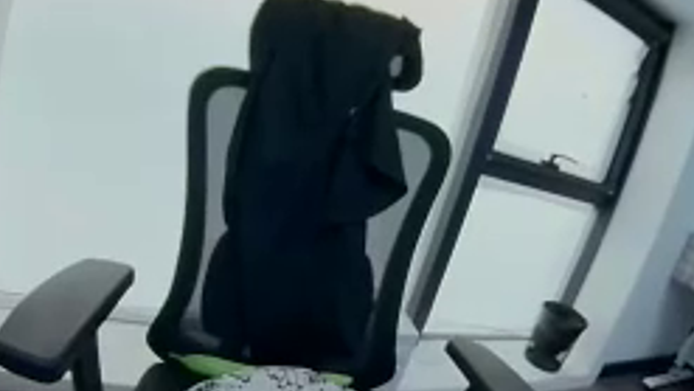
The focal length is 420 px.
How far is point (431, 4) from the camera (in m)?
1.30
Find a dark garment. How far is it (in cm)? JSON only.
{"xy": [316, 153], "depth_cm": 75.8}
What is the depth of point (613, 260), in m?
1.75
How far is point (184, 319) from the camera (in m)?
0.74
